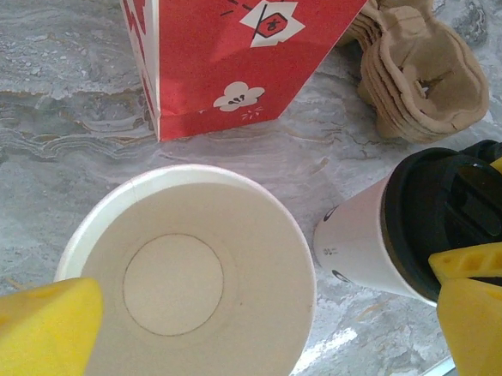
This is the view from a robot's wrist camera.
Would the camera flash's light be weaker by the time it reached the cup carriers @ 424,85 than at the takeout coffee @ 355,239?
yes
If the arm swaps the places of the takeout coffee @ 355,239 and the open white cup @ 175,282, which way does the open white cup @ 175,282 travel in the image, right or left?
right
If the open white cup @ 175,282 were pulled directly toward the takeout coffee @ 355,239, would it move to the left or right in the image?
right
If the image were displayed upside down on a monitor, which of the cup carriers @ 424,85 or the takeout coffee @ 355,239 would a viewer see further up the screen?
the takeout coffee
